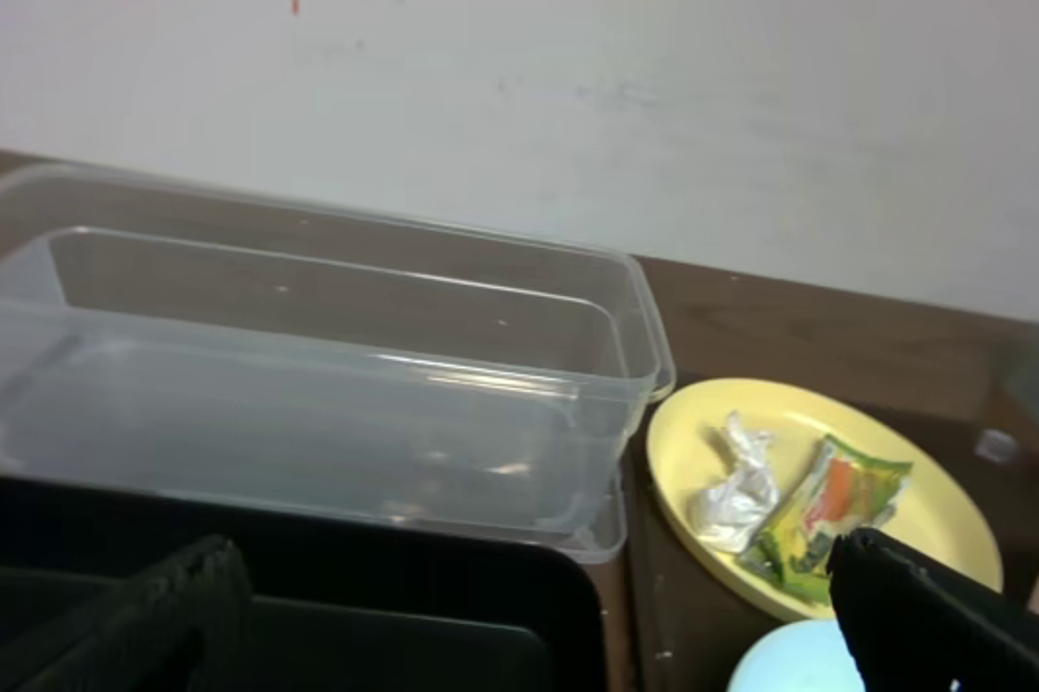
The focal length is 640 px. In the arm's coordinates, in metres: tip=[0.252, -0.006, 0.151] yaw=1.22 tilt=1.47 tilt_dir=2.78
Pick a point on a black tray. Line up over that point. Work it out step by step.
Black tray: pixel (394, 607)
Where the gripper would land: below the image
Offset right in the image ≈ -0.027 m
Offset up in the image ≈ 0.100 m
Image right, in the arm's axes = (cos(yaw), sin(yaw)) = (cos(1.22), sin(1.22)) = (0.344, 0.939)
Image up, in the arm's axes = (-sin(yaw), cos(yaw)) = (-0.939, 0.344)
Move = offset right · image right + offset up · image up = -0.027 · (0.344, 0.939) + 0.100 · (-0.939, 0.344) = (-0.103, 0.009) m
Goal = tip + move = (0.252, -0.006) + (-0.103, 0.009) = (0.149, 0.003) m
Length of the move = √((-0.103)² + 0.009²) = 0.103 m
Already lined up (within 0.02 m)? 0.103 ≥ 0.02, so no
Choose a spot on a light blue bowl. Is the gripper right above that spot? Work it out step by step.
Light blue bowl: pixel (796, 661)
Where the gripper would land: below the image
Offset right in the image ≈ 0.122 m
Offset up in the image ≈ 0.071 m
Image right, in the arm's axes = (cos(yaw), sin(yaw)) = (cos(1.22), sin(1.22)) = (0.344, 0.939)
Image up, in the arm's axes = (-sin(yaw), cos(yaw)) = (-0.939, 0.344)
Move = offset right · image right + offset up · image up = 0.122 · (0.344, 0.939) + 0.071 · (-0.939, 0.344) = (-0.025, 0.139) m
Goal = tip + move = (0.252, -0.006) + (-0.025, 0.139) = (0.227, 0.133) m
Length of the move = √((-0.025)² + 0.139²) = 0.141 m
Lined up (within 0.02 m)? 0.141 ≥ 0.02, so no
